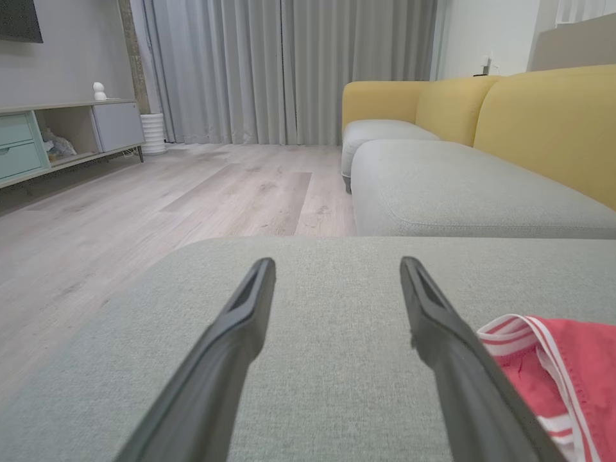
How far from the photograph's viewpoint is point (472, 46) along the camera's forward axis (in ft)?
7.428

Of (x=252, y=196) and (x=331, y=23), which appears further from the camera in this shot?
(x=331, y=23)

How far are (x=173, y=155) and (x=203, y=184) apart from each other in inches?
46.40

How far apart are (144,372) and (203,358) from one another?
0.743ft

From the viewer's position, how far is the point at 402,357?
9.27 inches

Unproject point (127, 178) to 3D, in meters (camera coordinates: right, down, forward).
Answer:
(-1.259, -0.364, 2.307)

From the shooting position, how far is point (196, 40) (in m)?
3.397

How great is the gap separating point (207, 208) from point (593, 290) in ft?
5.397

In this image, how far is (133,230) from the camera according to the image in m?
1.447

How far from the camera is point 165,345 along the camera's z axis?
0.274 metres

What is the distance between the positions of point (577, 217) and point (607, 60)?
96.0 cm

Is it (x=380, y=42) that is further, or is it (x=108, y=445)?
(x=380, y=42)

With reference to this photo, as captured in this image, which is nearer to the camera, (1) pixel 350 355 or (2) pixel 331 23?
(1) pixel 350 355

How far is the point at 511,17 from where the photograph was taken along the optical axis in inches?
68.29

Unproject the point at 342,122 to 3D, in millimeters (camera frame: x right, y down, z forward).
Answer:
(336, -1030, 3015)

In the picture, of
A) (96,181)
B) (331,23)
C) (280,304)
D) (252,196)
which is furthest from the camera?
(331,23)

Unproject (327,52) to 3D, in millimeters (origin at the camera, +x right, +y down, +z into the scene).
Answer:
(209, -1886, 3357)

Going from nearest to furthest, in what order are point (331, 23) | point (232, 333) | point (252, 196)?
point (232, 333) → point (252, 196) → point (331, 23)

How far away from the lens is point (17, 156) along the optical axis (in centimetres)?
169.8

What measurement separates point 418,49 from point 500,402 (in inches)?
155.47

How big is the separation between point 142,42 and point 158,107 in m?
0.629

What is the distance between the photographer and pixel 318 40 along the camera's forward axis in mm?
3321

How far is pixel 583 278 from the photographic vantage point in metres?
0.312
